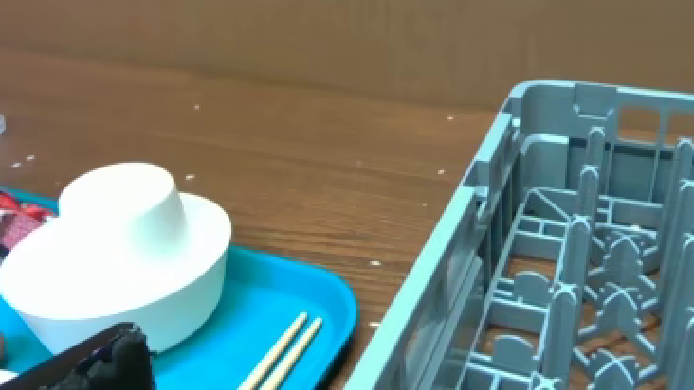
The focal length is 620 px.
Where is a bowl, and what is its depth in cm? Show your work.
Pixel: (120, 262)
Opposite edges: (58, 213), (195, 330)
Apparent size = √((195 - 58)² + (330 - 213)²) = 180 px
True size ≈ 9.6 cm
Depth = focal length × true size / apparent size = 620 × 9.6 / 180 = 33.1 cm
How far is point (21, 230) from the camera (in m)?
0.398
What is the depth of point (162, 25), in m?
0.741
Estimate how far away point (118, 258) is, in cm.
32.0
